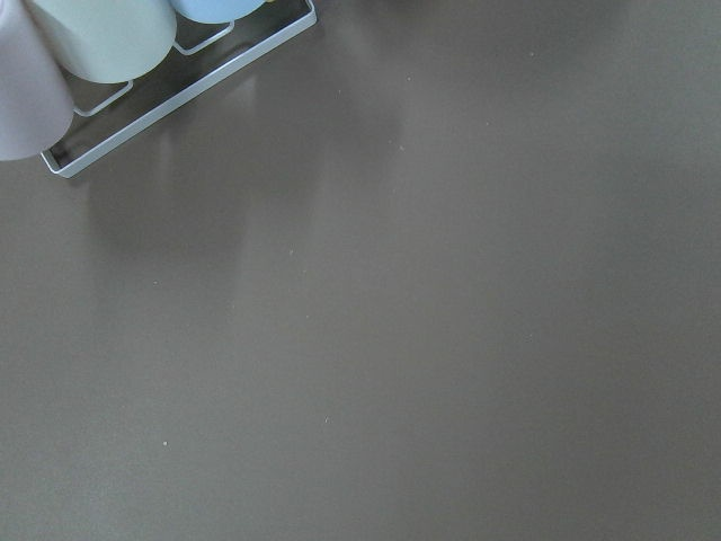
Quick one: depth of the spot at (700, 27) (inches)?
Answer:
15.1 inches
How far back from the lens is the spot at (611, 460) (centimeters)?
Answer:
36.8 centimeters
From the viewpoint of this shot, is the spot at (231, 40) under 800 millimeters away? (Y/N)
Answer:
Y
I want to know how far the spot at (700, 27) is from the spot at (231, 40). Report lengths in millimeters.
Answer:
350 millimeters
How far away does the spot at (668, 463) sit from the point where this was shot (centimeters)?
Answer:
36.7 centimeters
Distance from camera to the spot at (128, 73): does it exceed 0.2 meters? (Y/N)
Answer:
Y
